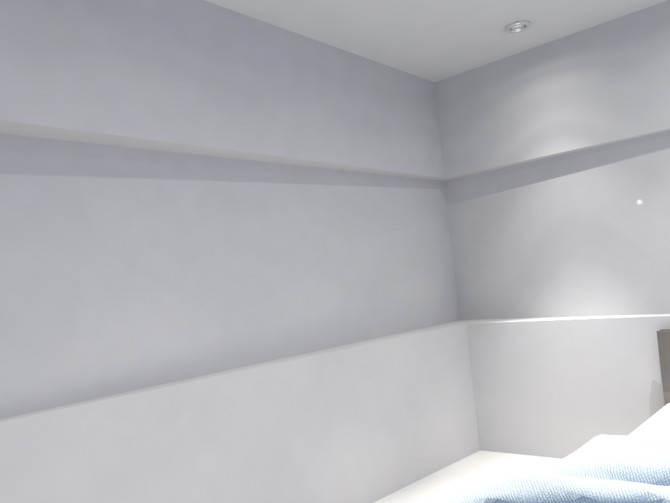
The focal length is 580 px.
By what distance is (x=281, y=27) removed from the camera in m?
3.28

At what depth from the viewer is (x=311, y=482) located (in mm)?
3067

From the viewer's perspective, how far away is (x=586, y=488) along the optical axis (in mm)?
1805

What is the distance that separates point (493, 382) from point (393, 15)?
2503 mm

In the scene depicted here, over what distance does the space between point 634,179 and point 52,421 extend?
3466mm

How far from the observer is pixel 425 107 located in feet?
14.3

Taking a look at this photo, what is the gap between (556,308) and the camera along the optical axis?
400 cm

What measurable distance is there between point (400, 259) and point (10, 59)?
8.70 ft

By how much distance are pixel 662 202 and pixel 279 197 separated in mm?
2325

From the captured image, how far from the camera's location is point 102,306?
251cm

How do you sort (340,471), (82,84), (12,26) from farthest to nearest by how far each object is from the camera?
(340,471) → (82,84) → (12,26)

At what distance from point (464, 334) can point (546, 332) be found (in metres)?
0.57

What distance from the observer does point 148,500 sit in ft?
8.08

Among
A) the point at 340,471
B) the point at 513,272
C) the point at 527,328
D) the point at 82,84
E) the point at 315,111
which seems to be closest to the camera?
the point at 82,84

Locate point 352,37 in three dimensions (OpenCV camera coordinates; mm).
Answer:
(105, -1295, 3507)

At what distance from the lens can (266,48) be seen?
3.18 meters

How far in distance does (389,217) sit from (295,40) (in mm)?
1339

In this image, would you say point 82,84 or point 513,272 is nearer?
point 82,84

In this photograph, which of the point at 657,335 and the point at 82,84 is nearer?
the point at 82,84

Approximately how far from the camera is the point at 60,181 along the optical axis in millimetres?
2436

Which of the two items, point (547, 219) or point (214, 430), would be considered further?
point (547, 219)

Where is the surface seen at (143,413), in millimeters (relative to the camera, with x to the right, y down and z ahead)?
(-821, 695, 2490)

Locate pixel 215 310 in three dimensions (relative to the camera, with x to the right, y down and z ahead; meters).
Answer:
(-0.60, 0.30, 2.92)
